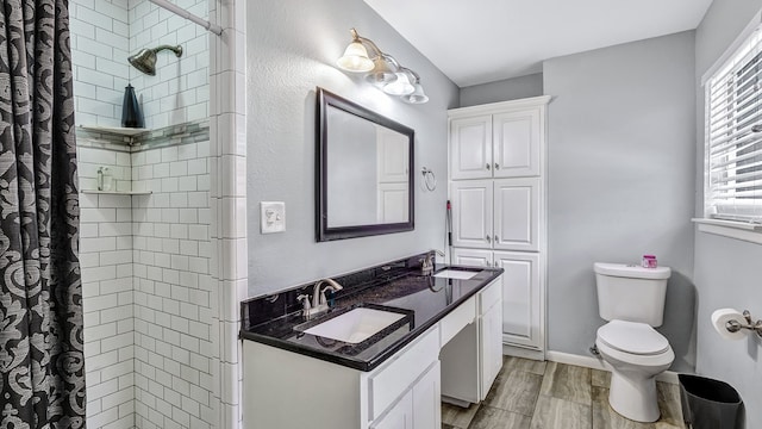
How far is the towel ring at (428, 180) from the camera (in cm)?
288.9
